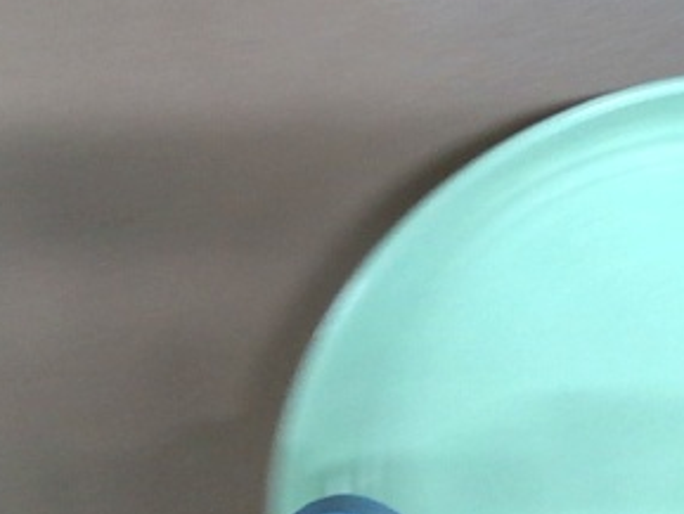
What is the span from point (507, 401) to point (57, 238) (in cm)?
11.1

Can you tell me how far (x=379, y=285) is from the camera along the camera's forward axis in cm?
19.1

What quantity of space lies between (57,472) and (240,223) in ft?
0.26

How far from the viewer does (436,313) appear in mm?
208

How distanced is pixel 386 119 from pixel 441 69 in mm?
16

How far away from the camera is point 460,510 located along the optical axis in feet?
0.73

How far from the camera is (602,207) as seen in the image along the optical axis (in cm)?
20.1

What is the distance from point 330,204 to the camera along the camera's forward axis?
0.21 m

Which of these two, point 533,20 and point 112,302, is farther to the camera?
point 112,302

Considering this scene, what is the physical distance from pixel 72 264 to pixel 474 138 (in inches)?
3.82

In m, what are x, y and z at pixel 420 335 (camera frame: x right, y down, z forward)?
(0.018, 0.018, 0.209)

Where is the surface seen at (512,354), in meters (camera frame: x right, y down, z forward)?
(0.040, 0.023, 0.212)

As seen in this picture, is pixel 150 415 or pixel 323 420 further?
pixel 150 415

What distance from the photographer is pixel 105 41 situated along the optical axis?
0.671 ft

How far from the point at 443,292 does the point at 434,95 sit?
44 mm

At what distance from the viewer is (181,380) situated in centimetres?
22.2

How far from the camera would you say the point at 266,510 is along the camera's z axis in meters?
0.23

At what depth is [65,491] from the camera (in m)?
0.23

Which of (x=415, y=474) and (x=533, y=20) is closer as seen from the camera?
(x=533, y=20)

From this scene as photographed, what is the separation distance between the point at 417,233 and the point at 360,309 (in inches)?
0.78

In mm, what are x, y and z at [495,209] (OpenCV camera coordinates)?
(34, -10, 198)
